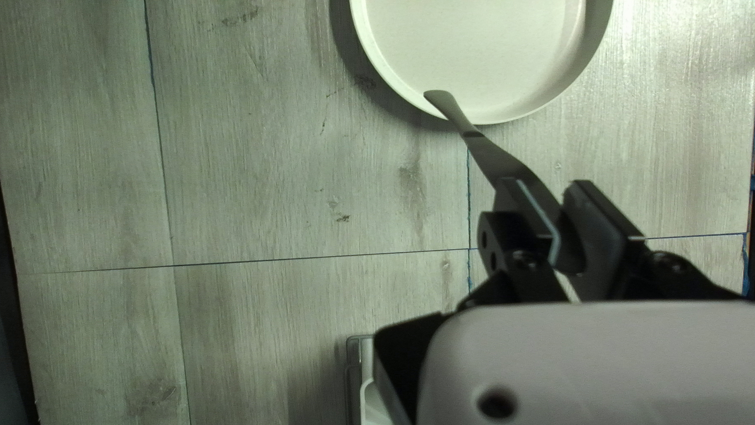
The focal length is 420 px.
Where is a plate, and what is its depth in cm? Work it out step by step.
Pixel: (480, 47)
Endpoints: (371, 62), (588, 62)
Size in the image = 588 − 371 = 217 px
Real size ≈ 21.1 cm
Depth = focal length × real size / size in the image = 420 × 21.1 / 217 = 40.8 cm
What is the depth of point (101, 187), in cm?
42.3
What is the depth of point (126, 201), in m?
0.43
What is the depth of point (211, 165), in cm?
42.5
